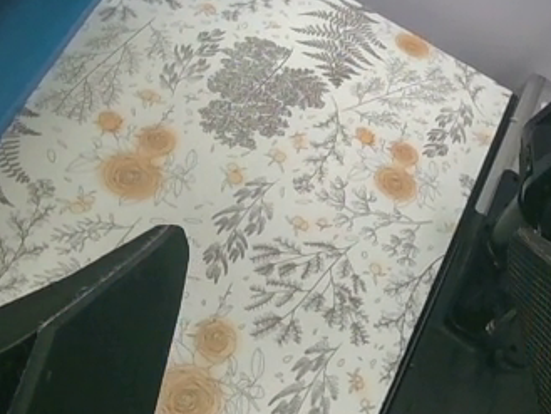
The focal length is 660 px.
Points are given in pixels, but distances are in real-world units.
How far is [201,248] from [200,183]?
2.34 inches

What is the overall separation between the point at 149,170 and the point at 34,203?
0.084 meters

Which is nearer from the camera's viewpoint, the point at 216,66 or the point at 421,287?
the point at 421,287

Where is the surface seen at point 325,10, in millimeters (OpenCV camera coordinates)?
(55, -213, 703)

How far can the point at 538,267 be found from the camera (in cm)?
12.2

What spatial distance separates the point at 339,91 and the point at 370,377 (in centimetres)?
28.7

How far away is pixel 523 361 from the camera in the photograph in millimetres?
477

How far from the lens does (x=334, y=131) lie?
0.586m

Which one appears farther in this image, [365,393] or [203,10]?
[203,10]

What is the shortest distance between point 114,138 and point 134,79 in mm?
71

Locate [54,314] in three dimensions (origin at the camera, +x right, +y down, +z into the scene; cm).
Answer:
(-3.1, 1.5, 9.7)

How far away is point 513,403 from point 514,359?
0.032 meters

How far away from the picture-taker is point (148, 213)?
47.9 centimetres

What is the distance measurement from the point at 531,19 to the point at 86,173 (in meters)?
0.503

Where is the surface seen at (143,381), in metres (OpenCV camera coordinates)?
(-0.024, 0.032, 0.128)

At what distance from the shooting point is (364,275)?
1.623ft

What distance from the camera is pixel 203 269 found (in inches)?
18.26

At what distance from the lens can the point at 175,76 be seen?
22.63 inches

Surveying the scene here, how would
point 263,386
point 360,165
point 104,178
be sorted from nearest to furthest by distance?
point 263,386
point 104,178
point 360,165

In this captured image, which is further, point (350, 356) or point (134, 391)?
point (350, 356)

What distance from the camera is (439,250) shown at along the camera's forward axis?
0.531 meters

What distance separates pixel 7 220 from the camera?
44.8cm

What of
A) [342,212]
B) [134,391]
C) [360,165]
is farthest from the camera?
[360,165]
